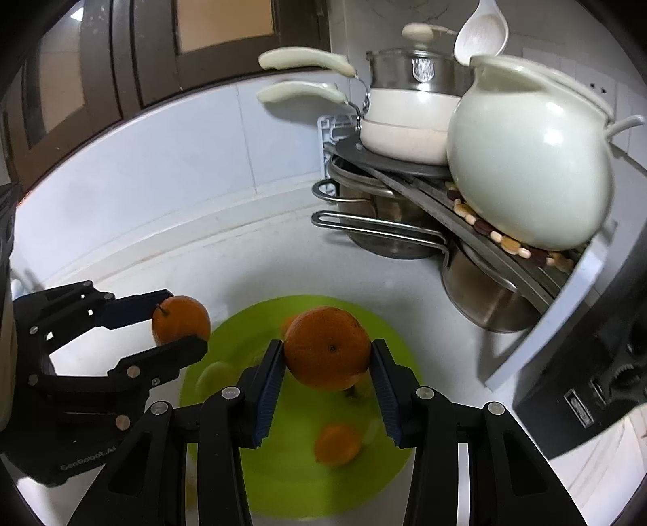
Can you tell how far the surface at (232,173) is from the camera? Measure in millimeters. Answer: The depth is 371 millimeters.
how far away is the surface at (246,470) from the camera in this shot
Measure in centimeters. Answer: The surface at (246,470) sits about 15.0 centimeters away.
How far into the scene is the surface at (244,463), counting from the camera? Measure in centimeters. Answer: Estimated at 15.5 centimeters.
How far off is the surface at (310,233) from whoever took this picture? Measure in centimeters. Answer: Its depth is about 39.4 centimeters.
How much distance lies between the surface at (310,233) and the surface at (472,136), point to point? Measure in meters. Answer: Straight line: 0.294 meters.
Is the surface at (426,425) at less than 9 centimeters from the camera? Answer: yes
